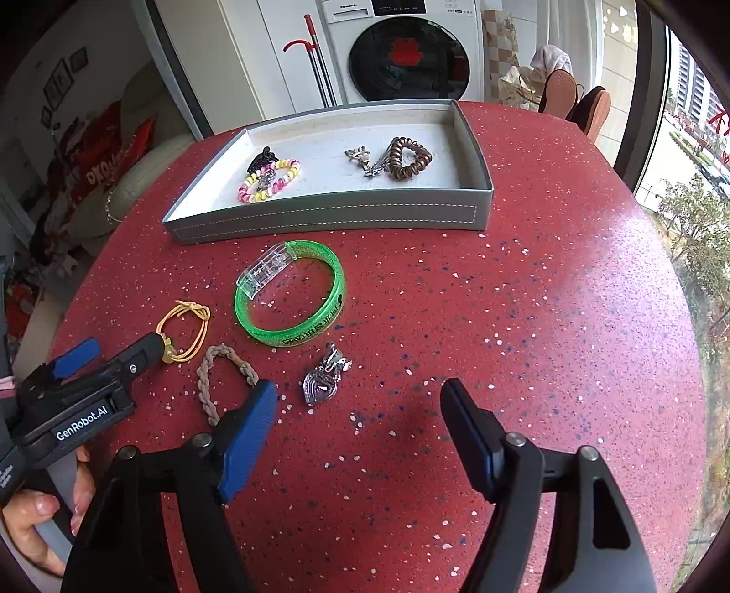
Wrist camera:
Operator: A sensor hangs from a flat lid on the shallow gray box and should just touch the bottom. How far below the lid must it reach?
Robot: ~0.03 meters
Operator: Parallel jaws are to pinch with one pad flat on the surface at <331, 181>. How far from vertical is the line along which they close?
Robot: ~0 degrees
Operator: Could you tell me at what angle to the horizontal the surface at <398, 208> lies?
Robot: ~88 degrees
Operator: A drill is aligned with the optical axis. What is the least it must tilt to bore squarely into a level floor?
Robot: ~35 degrees
